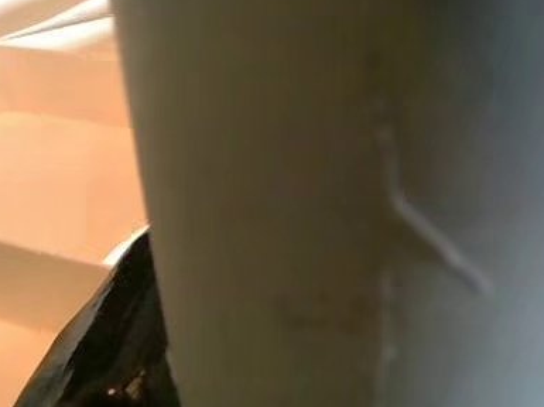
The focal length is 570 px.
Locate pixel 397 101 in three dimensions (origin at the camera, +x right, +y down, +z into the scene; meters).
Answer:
(0.011, -0.009, 0.048)

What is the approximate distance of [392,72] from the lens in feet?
0.152

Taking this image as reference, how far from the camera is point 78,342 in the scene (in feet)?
0.220

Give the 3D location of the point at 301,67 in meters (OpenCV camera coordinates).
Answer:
(0.003, -0.012, 0.049)

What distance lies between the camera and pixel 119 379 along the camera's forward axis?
0.063 metres

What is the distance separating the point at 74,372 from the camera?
6.5 centimetres

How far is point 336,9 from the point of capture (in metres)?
0.046

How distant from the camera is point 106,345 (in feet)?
0.217

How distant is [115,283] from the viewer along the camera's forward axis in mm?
72

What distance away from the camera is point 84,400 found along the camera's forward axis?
2.44 inches

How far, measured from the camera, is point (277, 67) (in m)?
0.050
